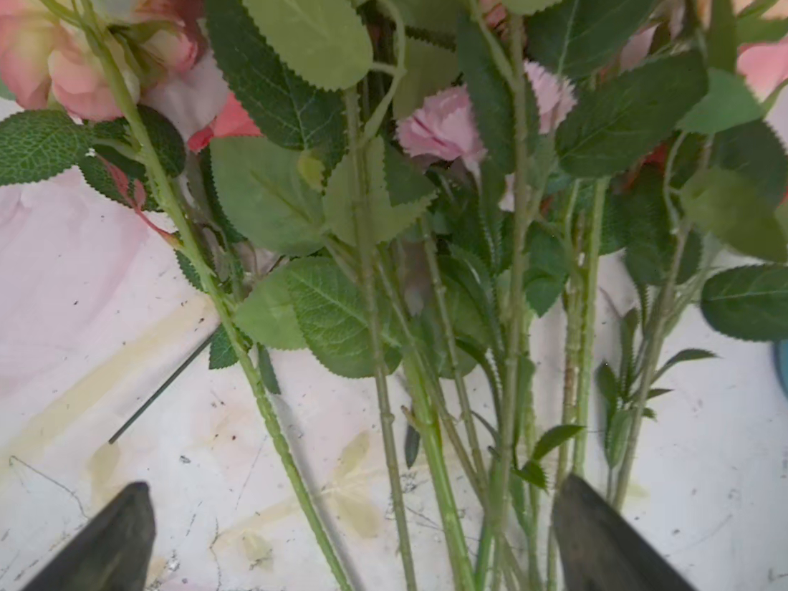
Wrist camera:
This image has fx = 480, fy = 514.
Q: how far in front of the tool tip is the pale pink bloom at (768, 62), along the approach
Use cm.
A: The pale pink bloom at (768, 62) is 21.7 centimeters ahead.
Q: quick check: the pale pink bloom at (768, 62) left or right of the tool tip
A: For the pale pink bloom at (768, 62), it's right.
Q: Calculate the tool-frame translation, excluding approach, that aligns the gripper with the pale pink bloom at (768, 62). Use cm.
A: The in-plane displacement from the gripper axis to the pale pink bloom at (768, 62) amounts to 23.1 centimeters to the right and 4.7 centimeters up.
